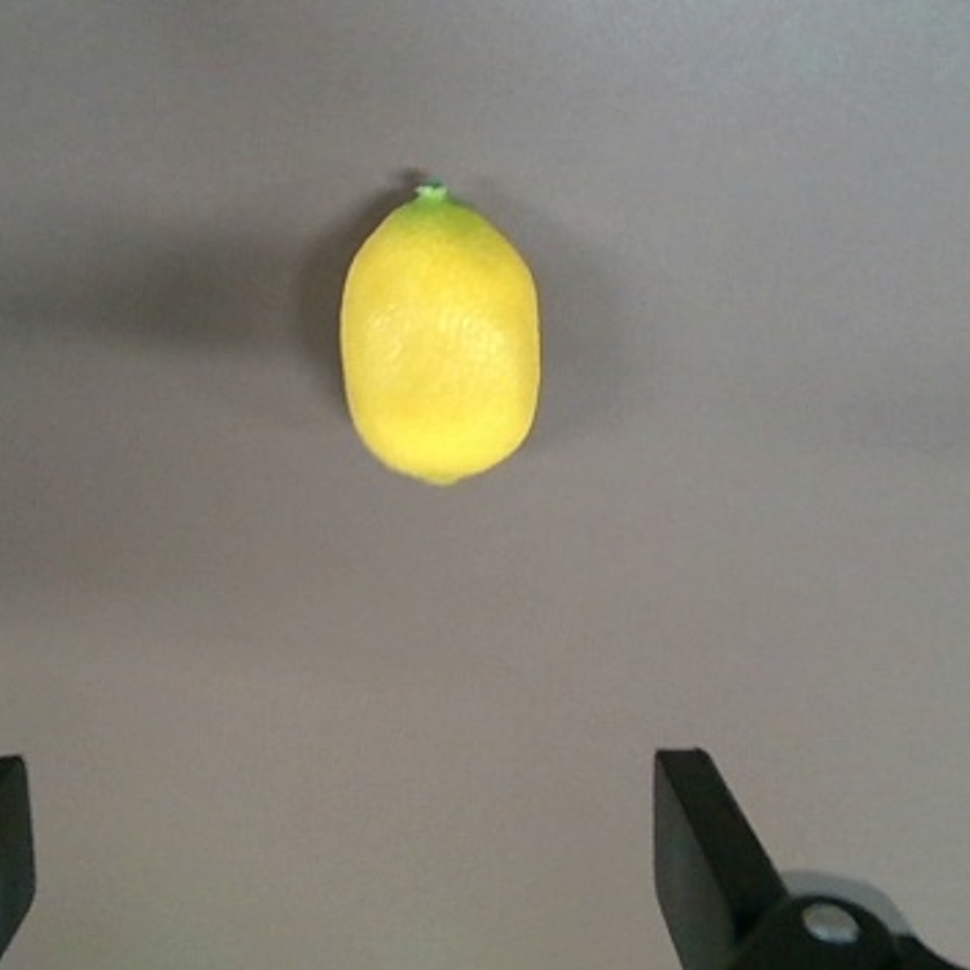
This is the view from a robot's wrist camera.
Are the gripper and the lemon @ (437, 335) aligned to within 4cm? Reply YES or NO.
NO
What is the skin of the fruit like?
Slightly bumpy and shiny
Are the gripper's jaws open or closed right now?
Open, with the jaws spread apart
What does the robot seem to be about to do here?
It seems to be getting ready to pick up a lemon from a plain grey surface.
